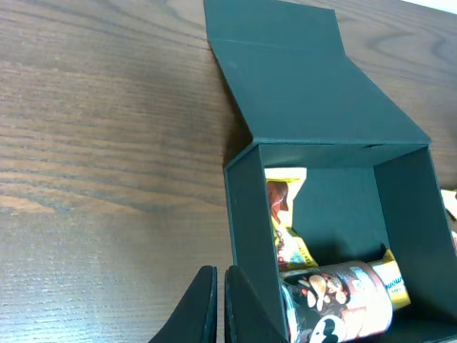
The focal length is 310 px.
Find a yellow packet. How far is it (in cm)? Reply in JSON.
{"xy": [385, 267], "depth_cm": 32.3}
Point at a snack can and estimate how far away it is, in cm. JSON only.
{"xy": [338, 306], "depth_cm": 24.8}
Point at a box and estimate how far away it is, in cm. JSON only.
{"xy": [327, 127], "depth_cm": 29.2}
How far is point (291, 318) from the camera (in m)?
0.233
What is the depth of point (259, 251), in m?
0.257
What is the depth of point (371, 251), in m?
0.354
